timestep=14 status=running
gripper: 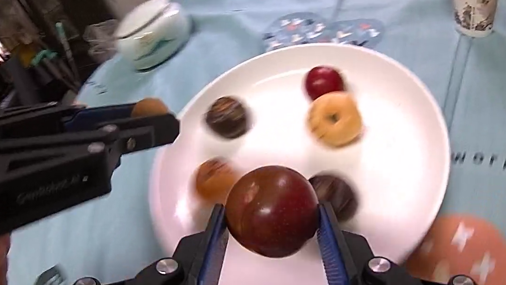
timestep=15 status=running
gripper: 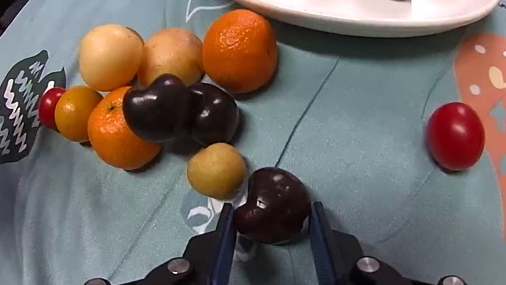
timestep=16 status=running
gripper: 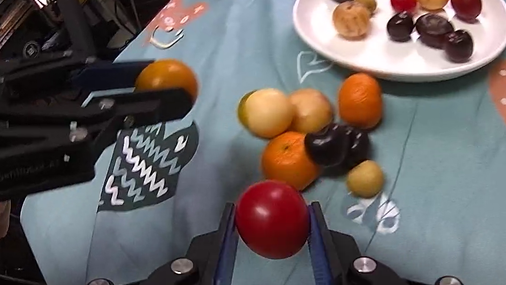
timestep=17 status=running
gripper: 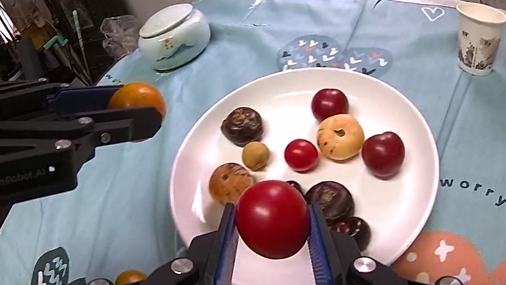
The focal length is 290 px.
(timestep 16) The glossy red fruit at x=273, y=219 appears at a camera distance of 10 centimetres.
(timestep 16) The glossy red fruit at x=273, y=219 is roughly 3 centimetres across.
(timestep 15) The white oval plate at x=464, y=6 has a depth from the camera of 15 centimetres.
